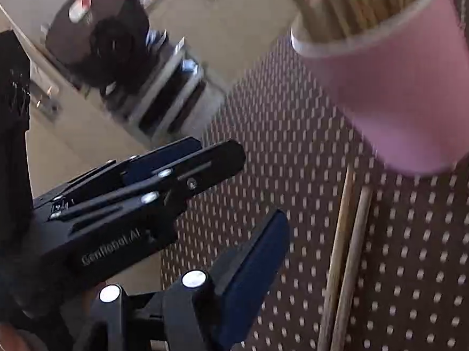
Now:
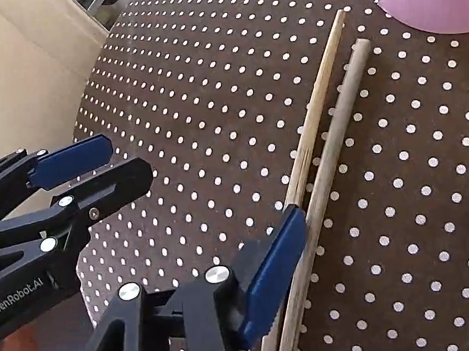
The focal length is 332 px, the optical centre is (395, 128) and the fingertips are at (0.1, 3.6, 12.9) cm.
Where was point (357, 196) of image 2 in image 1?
[370, 301]
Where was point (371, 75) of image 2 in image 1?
[375, 215]
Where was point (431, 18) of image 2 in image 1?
[414, 164]
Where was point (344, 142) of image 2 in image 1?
[360, 264]
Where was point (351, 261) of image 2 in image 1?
[369, 345]
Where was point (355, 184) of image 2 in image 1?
[369, 293]
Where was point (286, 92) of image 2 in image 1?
[320, 232]
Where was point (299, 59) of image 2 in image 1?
[326, 208]
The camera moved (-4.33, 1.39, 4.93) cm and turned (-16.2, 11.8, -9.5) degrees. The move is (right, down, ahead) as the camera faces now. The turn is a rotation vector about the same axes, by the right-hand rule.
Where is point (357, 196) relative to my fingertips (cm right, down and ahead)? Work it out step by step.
Match in image 1: (370, 301)
Lens distortion: too large to triangulate
Depth ≈ 11.7 cm
Right of the camera = (x − centre x) × depth / focal length = (357 − 395) × 11.7 / 332 = -1.3 cm
Down from the camera = (y − centre y) × depth / focal length = (196 − 128) × 11.7 / 332 = 2.4 cm
From the fingertips = (right, down, depth) − fingertips = (-1.3, 2.4, 11.7) − (0.1, 3.6, 12.9) = (-1.4, -1.2, -1.2) cm
Would the fingertips close on that exact spot? maybe
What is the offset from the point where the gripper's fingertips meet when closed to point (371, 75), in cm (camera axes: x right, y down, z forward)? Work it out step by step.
Match in image 1: (375, 215)
Lens distortion: small
Corrected for the turn = (375, 215) rotated by (16.2, -11.8, 9.5) degrees = (300, 110)
Disparity in x = 300 − 371 = -71 px
Pixels from centre = 300 − 395 = -95 px
Depth = (focal length × move right − pixels from centre × move ahead) / disparity = (332 × (-4.33) − (-95) × 4.93) / (-71) = (-1437.56 − (-468.35)) / (-71) = -969.21 / (-71) = 13.7 cm
Right of the camera = (x − centre x) × depth / focal length = (371 − 395) × 13.7 / 332 = -1.0 cm
Down from the camera = (y − centre y) × depth / focal length = (75 − 128) × 13.7 / 332 = -2.2 cm
From the fingertips = (right, down, depth) − fingertips = (-1.0, -2.2, 13.7) − (0.1, 3.6, 12.9) = (-1.1, -5.8, 0.8) cm
Would the fingertips close on that exact spot? no
